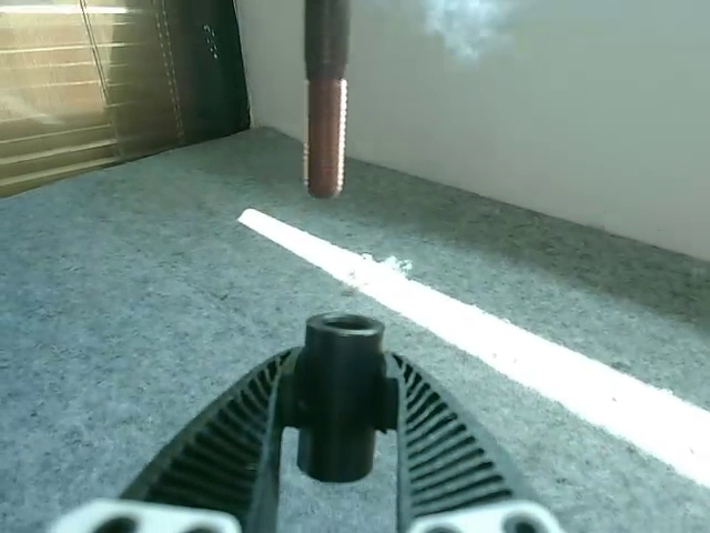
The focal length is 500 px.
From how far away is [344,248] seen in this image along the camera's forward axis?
44.3 centimetres

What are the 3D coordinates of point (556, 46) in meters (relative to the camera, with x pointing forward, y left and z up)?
(0.429, -0.161, 0.188)

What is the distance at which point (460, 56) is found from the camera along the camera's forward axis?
1.613ft

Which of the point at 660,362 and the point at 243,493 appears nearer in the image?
the point at 243,493

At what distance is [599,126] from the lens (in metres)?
0.431

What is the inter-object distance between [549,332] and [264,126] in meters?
0.558

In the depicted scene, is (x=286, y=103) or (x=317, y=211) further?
(x=286, y=103)

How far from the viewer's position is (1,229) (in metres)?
0.486

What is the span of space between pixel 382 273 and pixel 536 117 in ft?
0.700

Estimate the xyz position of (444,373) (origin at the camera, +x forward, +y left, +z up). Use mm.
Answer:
(307, -47, -65)

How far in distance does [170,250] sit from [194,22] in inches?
15.40

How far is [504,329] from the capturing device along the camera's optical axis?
1.125 feet

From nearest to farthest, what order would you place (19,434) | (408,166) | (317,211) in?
(19,434) → (317,211) → (408,166)

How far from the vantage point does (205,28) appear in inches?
26.69

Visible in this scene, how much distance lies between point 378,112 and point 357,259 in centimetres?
24.2

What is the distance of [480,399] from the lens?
28.9 cm

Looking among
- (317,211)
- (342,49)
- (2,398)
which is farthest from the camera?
(317,211)

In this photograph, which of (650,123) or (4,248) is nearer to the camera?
(650,123)

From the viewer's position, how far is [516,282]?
39.2 centimetres

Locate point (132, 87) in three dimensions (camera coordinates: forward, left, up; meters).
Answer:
(0.668, 0.313, 0.239)

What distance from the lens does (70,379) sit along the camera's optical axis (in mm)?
309

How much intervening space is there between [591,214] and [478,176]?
0.122 meters

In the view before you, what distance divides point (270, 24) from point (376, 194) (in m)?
0.295
